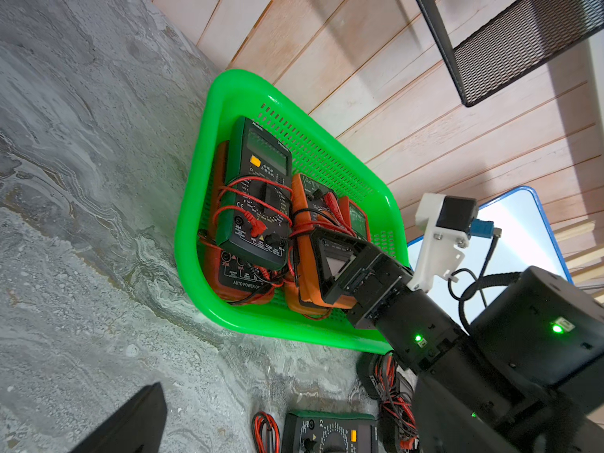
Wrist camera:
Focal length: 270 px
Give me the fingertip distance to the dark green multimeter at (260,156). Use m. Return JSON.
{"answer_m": 0.254}
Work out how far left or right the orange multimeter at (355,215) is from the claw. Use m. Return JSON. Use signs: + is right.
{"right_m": 0.109}
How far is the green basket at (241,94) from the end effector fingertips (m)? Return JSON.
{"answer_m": 0.293}
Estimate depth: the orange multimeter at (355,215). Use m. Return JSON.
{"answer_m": 0.439}
